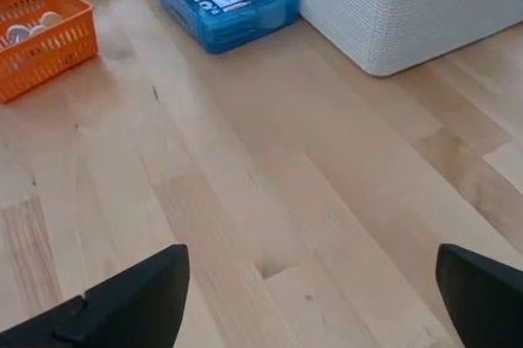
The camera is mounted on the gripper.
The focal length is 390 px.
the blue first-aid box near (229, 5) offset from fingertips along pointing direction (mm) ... 401
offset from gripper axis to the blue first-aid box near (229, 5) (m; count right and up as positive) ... (-0.071, 0.105)
